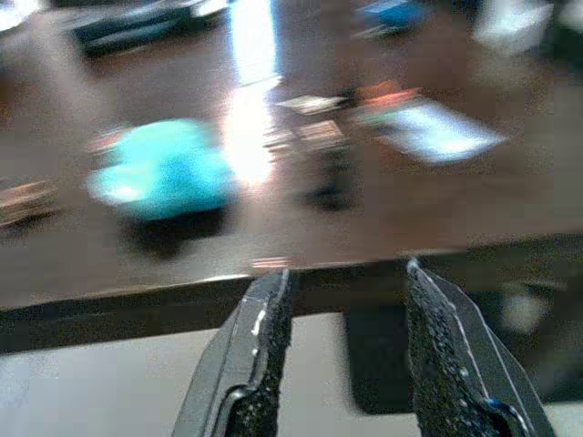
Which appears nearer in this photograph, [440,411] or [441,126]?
[440,411]

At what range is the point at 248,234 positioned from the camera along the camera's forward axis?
0.743ft

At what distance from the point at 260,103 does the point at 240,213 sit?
0.160 meters

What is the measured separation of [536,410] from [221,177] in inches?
8.40

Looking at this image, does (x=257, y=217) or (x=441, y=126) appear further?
(x=441, y=126)

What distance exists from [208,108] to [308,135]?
0.116 meters

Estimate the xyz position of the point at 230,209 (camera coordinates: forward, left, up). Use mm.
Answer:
(244, 41, 5)

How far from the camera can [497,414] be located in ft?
0.205

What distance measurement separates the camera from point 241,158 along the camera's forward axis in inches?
11.39

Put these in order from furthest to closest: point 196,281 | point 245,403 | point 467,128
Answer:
point 467,128 > point 196,281 > point 245,403

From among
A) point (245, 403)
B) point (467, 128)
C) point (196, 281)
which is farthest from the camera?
point (467, 128)

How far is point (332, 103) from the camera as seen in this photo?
34.7 centimetres

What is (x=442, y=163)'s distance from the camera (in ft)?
0.859

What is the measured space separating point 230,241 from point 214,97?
0.692ft

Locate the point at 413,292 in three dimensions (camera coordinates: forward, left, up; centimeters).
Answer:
(10.6, -3.4, -2.2)

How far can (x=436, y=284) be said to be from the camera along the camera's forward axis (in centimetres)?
9.5

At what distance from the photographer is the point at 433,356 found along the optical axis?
0.085 m

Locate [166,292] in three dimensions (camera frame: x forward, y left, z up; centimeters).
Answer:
(20.3, 7.0, -4.1)

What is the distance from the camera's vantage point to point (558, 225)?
0.209m

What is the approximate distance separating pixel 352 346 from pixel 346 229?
76.3 cm

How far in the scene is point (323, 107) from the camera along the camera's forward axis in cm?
34.0

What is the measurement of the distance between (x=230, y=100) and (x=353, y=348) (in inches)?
28.44

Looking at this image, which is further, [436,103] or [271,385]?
[436,103]
